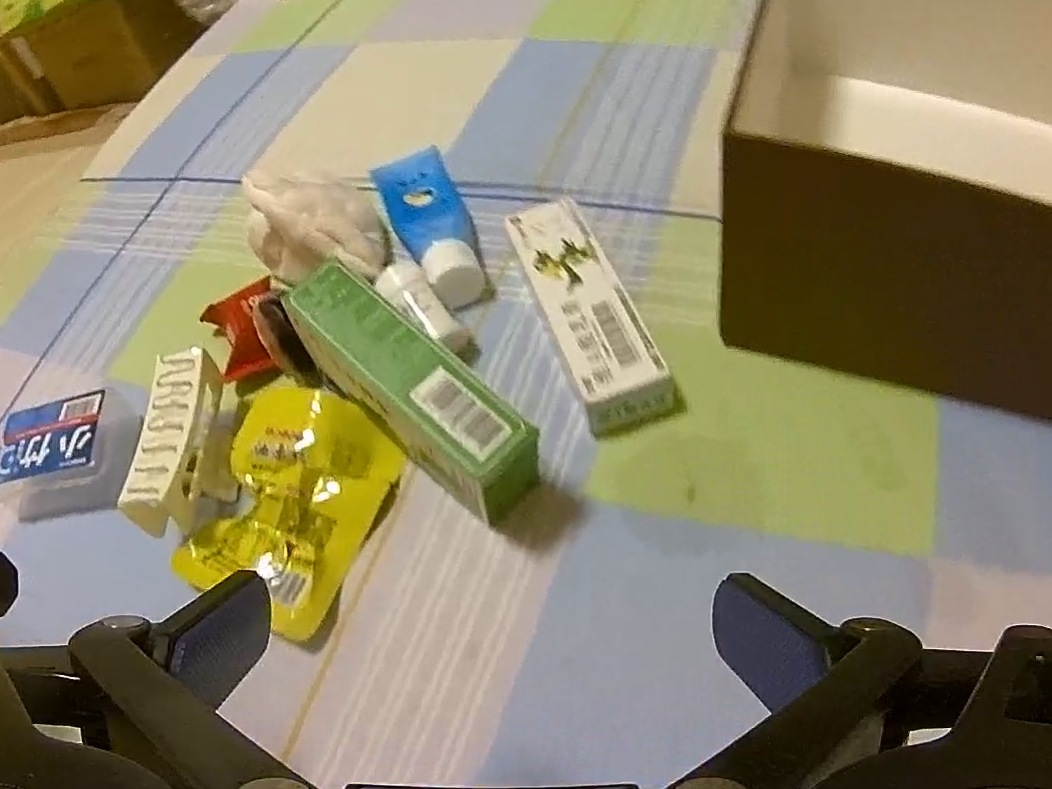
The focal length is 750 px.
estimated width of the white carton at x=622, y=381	4 cm
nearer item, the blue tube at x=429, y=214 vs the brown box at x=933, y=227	the brown box
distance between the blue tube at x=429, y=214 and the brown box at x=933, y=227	27 cm
